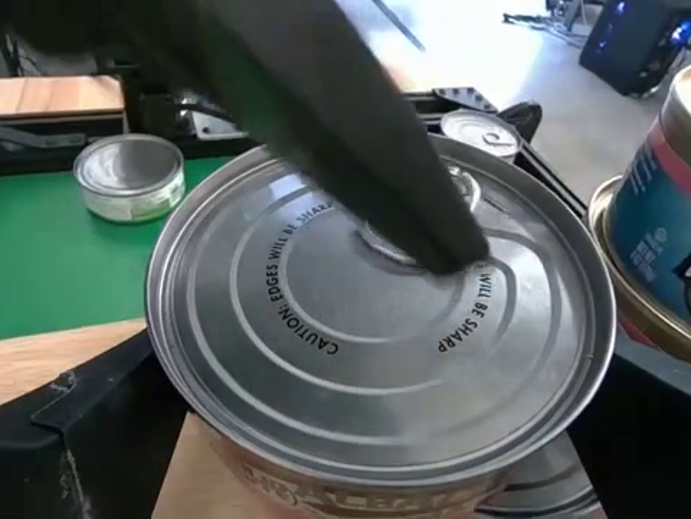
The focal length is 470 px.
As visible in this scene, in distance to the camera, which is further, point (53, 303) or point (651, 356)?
point (53, 303)

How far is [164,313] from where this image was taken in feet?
0.27

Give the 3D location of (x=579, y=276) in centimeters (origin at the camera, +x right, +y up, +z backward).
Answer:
(4.4, -0.3, -8.8)

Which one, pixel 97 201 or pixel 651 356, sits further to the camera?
pixel 97 201

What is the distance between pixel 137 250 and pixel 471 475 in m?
0.35

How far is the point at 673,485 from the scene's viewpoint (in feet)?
0.23

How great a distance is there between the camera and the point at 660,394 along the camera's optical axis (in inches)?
2.82

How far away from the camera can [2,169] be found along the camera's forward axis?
0.40 metres

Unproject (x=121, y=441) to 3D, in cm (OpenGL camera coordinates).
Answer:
(-3.5, -2.8, -7.1)

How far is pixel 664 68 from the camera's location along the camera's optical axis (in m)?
2.72

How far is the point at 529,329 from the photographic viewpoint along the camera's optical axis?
0.08 m

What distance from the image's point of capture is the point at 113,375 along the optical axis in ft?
0.24

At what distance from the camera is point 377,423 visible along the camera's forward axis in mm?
71

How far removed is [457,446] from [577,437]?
0.04 meters

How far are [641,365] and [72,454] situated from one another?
0.09m

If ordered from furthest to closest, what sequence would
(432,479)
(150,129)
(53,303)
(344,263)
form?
(150,129) → (53,303) → (344,263) → (432,479)

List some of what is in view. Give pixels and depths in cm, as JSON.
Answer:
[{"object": "silver tin", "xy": [382, 335], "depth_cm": 7.8}]
